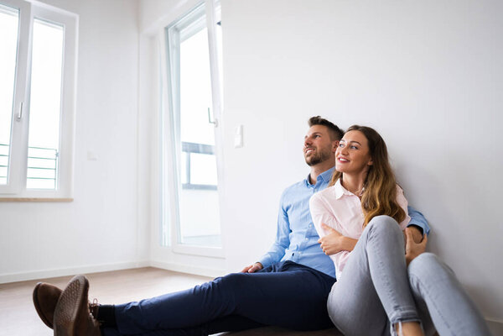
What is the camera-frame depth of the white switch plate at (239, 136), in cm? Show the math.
Edge pixels: (239, 125), (238, 148)
True size across the view ≈ 15.5 cm
Size in pixels = √((239 - 238)² + (148 - 125)²) = 23 px
Focal length ≈ 360 px
Distance = focal length · true size / size in pixels = 360 · 15.5 / 23 = 242.6 cm
